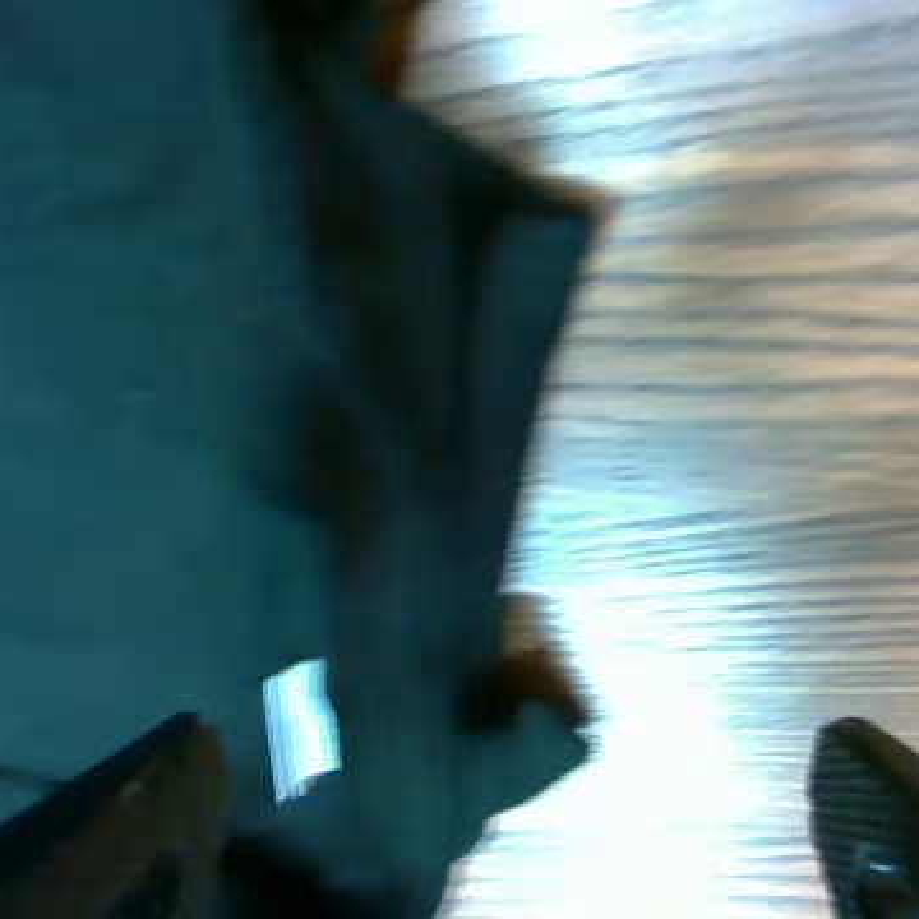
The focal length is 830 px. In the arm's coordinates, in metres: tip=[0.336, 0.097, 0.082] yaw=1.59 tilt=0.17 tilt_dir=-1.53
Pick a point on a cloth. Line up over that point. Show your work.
Cloth: at (134, 305)
Going straight down, the gripper lands at: (590, 445)
Gap right in the picture ~ -0.090 m
Gap up in the picture ~ 0.031 m
Picture right, in the arm's axes = (cos(yaw), sin(yaw)) = (cos(1.59), sin(1.59)) = (-0.019, 1.000)
Picture up, in the arm's axes = (-sin(yaw), cos(yaw)) = (-1.000, -0.019)
Move = gap right * picture right + gap up * picture up = -0.090 * (-0.019, 1.000) + 0.031 * (-1.000, -0.019) = (-0.029, -0.091) m
New position = tip + move = (0.336, 0.097) + (-0.029, -0.091) = (0.307, 0.006) m
Length of the move = sqrt((-0.029)**2 + (-0.091)**2) = 0.096 m
Lined up before moving (within 0.02 m)? 0.096 >= 0.02, so no
